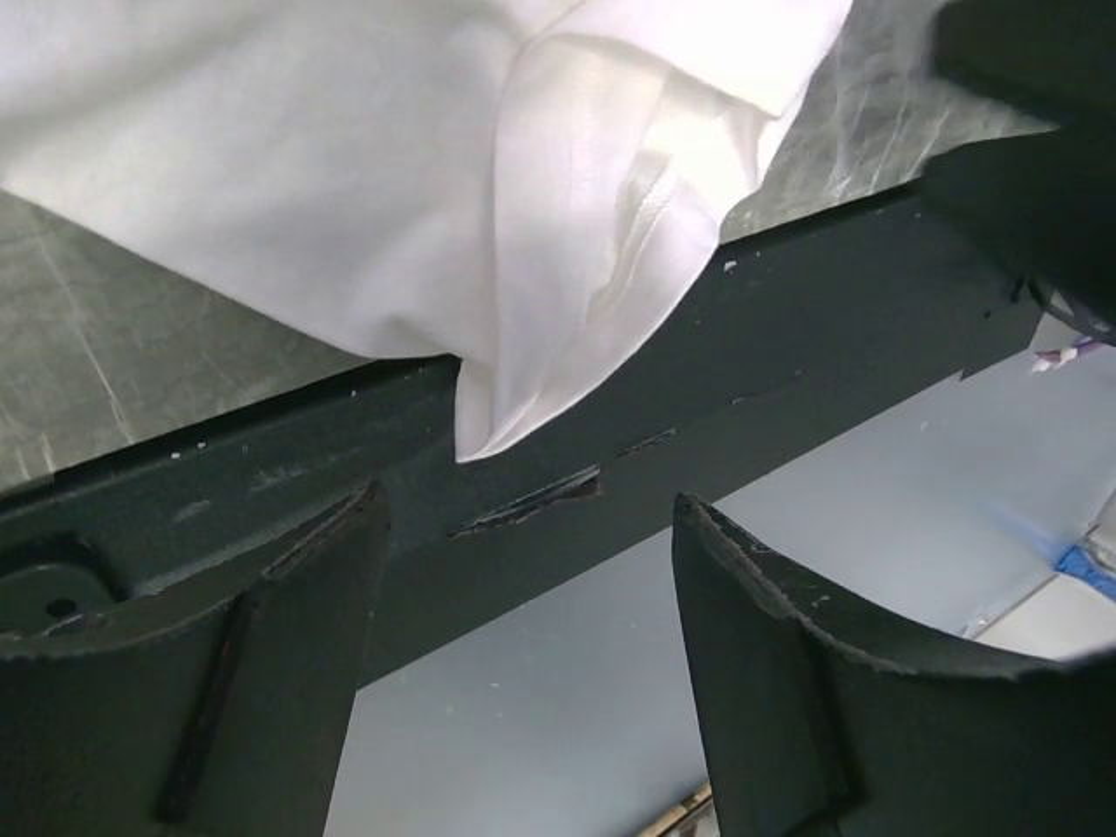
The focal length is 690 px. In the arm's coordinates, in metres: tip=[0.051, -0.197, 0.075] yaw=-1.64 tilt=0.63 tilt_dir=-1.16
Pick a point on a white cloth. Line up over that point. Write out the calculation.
White cloth: pixel (497, 183)
Spot straight below the gripper: (409, 371)
Error right in the image ~ 0.029 m
Error up in the image ~ 0.050 m
Image right, in the arm's axes = (cos(yaw), sin(yaw)) = (cos(-1.64), sin(-1.64)) = (-0.069, -0.998)
Image up, in the arm's axes = (-sin(yaw), cos(yaw)) = (0.998, -0.069)
Move = error right * image right + error up * image up = 0.029 * (-0.069, -0.998) + 0.050 * (0.998, -0.069) = (0.048, -0.032) m
New position = tip + move = (0.051, -0.197) + (0.048, -0.032) = (0.099, -0.229) m
Distance to move = sqrt(0.048**2 + (-0.032)**2) = 0.058 m
Lined up before the move (within 0.02 m)? 0.058 >= 0.02, so no
